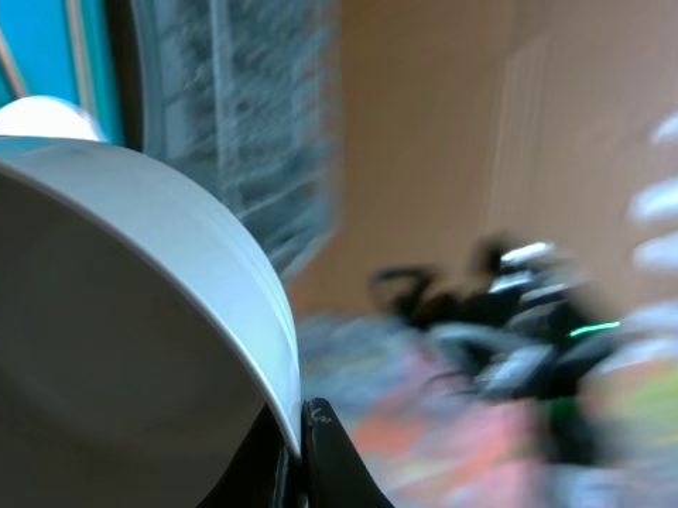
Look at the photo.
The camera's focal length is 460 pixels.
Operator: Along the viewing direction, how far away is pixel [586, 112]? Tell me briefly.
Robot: Relative to the camera, pixel [586, 112] sits at a depth of 87.4 cm.
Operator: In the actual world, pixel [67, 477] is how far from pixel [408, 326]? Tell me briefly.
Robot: The distance from pixel [67, 477] to pixel [408, 326] is 30.6 cm.
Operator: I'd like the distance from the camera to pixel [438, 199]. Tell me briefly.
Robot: Pixel [438, 199] appears at a camera distance of 96.6 cm.
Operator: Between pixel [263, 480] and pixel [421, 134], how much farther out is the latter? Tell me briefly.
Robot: The front-to-back separation from pixel [263, 480] back to pixel [421, 134] is 87.9 cm.
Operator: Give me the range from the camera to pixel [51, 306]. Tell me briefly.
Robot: Seen from the camera, pixel [51, 306] lies at a depth of 12.0 cm.
